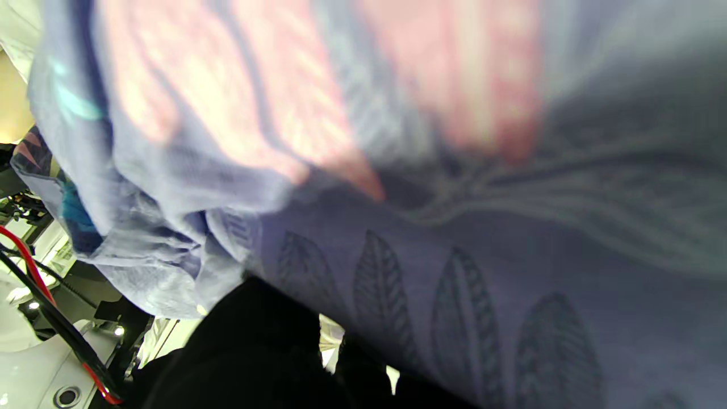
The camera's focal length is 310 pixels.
viewer distance to the spot at [107, 339] ... 211 mm
true distance the spot at [46, 376] to the spot at [472, 228] ... 255 mm
the spot at [338, 220] camera distance ... 71 mm
farthest of the spot at [472, 228] and the spot at [58, 371] ... the spot at [58, 371]
measured depth of the spot at [46, 376] ... 179 mm
distance camera to the spot at [110, 368] ... 204 mm
3D distance between the spot at [110, 368] and the spot at [58, 371] ... 27 mm
